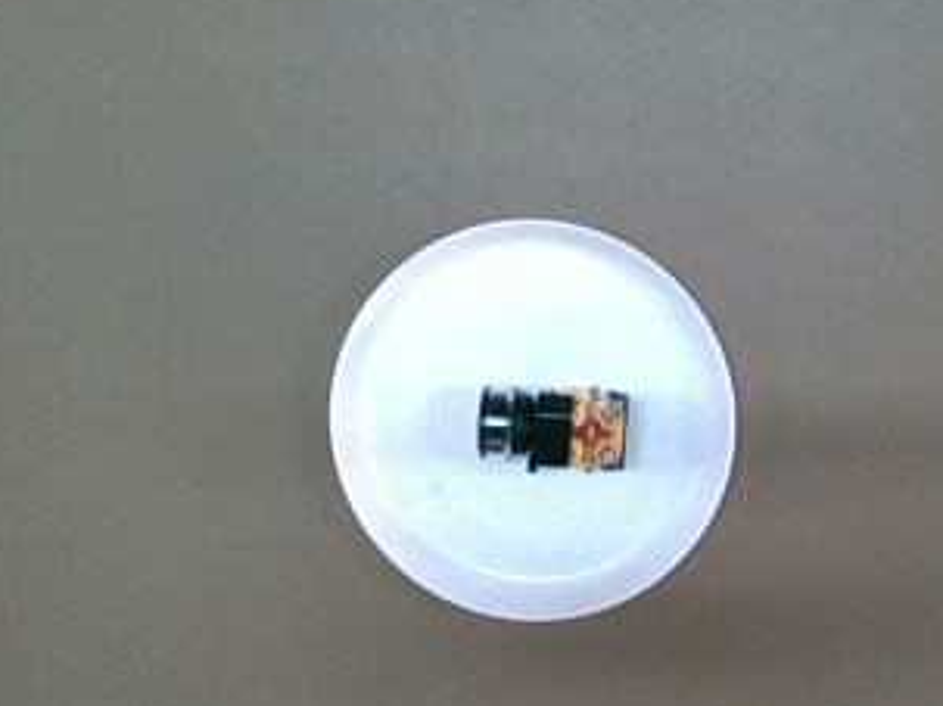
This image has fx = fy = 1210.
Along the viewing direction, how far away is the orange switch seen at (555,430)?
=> 53.6 centimetres
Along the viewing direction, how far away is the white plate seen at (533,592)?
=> 57.3 centimetres
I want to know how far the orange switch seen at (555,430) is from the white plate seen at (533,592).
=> 8.6 centimetres
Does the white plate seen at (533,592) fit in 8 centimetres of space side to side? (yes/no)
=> No
